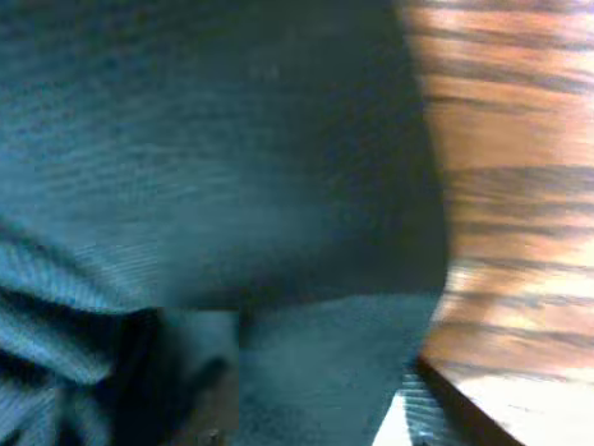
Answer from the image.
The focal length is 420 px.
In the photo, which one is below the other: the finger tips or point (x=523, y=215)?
The finger tips
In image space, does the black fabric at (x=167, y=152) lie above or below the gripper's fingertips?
Above
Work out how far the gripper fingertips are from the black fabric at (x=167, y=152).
Approx. 6.0 centimetres
